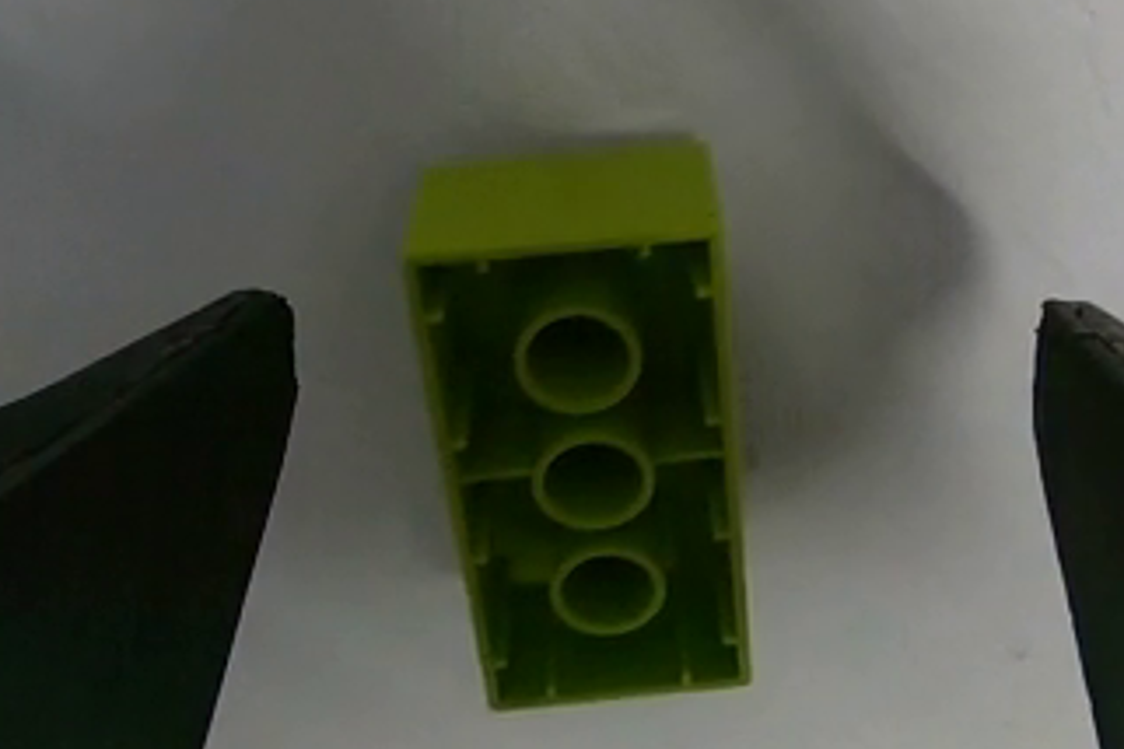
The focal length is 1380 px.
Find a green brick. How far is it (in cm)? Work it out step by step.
Pixel: (565, 274)
Edge pixels: (438, 440), (734, 409)
Size in pixels = √((734 − 438)² + (440 − 409)²) = 298 px
Physical size ≈ 3.1 cm
Distance from the camera = focal length × physical size ÷ size in pixels = 1380 × 3.1 ÷ 298 = 14.4 cm
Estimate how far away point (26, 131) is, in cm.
14.8
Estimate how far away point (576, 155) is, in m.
0.153
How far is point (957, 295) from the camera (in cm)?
16.7
